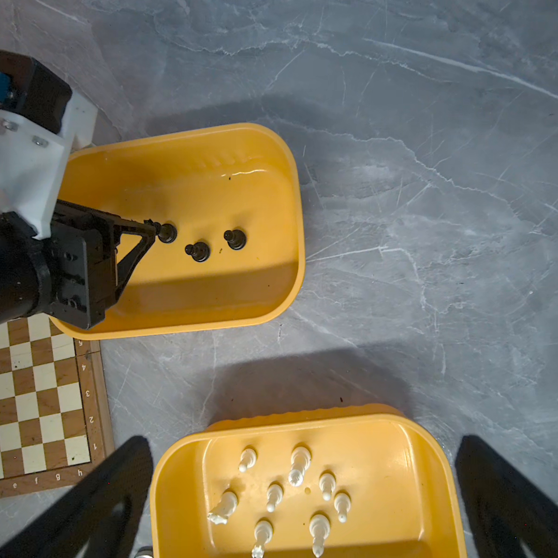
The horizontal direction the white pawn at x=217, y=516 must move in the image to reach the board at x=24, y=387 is left.
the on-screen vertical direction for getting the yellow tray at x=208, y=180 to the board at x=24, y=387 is down
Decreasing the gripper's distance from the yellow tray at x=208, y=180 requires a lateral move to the left.
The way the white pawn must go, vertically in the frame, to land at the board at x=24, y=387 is up.
